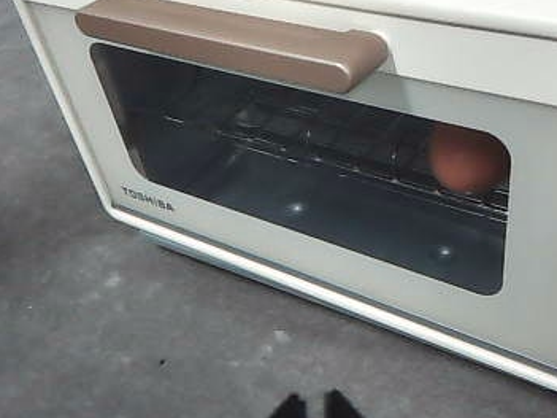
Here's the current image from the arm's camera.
> Point to the oven, then give the depth in cm.
(314, 269), 37.5 centimeters
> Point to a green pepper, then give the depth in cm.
There isn't a green pepper in this view.
